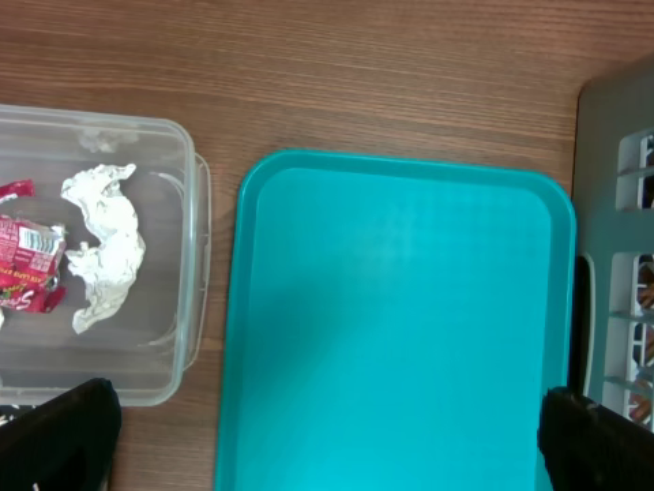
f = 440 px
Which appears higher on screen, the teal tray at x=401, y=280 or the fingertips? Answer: the teal tray at x=401, y=280
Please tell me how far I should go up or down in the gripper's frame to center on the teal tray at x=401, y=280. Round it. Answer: down: 0.13 meters
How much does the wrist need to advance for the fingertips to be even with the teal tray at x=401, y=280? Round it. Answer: roughly 0.28 meters
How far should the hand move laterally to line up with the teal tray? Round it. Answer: right: 0.06 meters
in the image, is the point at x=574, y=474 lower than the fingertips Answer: yes
